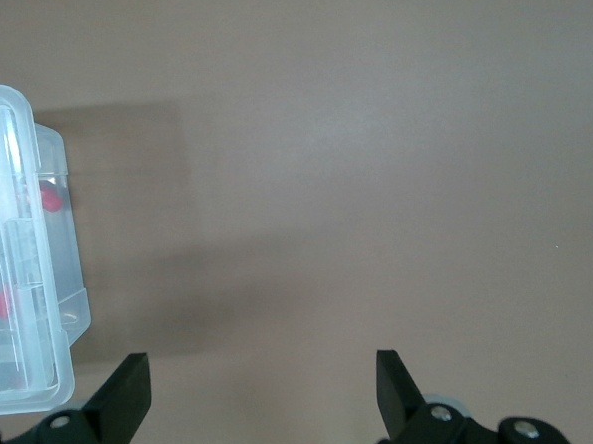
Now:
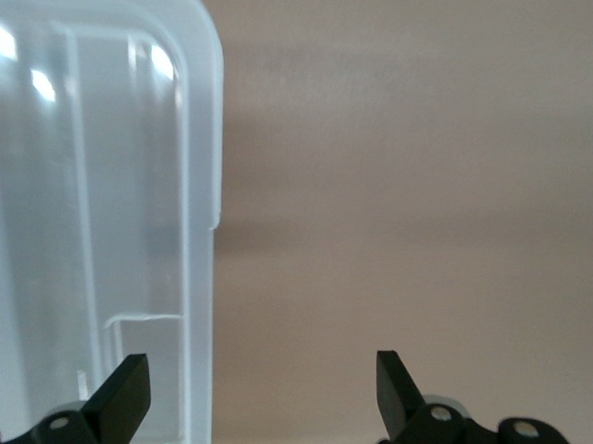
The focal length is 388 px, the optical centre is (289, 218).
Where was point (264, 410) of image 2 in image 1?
[274, 311]
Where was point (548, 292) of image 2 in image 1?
[451, 201]
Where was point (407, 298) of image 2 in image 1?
[352, 218]
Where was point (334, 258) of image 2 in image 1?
[298, 197]
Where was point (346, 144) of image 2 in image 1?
[290, 126]
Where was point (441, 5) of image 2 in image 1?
[326, 40]
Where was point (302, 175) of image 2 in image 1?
[268, 148]
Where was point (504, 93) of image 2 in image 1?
[378, 79]
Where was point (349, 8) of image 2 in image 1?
[276, 53]
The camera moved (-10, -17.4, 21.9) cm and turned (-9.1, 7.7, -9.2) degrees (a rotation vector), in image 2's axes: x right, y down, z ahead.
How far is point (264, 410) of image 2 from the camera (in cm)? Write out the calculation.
In image 1: (274, 311)
Lens distortion: small
Corrected for the turn = (274, 311) rotated by (9.1, -7.7, 9.2) degrees = (213, 241)
Shift in y = 241 - 410 = -169 px
Pixels from centre = 241 - 218 = 23 px
Depth = (focal length * move down - pixels from centre * move ahead) / shift = (388 * (-17.4) - 23 * 21.9) / (-169) = (-6751.2 - 503.7) / (-169) = -7254.9 / (-169) = 42.9 cm
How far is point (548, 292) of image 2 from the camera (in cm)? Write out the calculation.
In image 1: (451, 201)
Lens distortion: small
Corrected for the turn = (451, 201) rotated by (9.1, -7.7, 9.2) degrees = (400, 162)
Shift in x = 400 - 548 = -148 px
Pixels from centre = 400 - 289 = 111 px
Depth = (focal length * move right - pixels from centre * move ahead) / shift = (388 * (-10) - 111 * 21.9) / (-148) = (-3880 - 2430.9) / (-148) = -6310.9 / (-148) = 42.6 cm
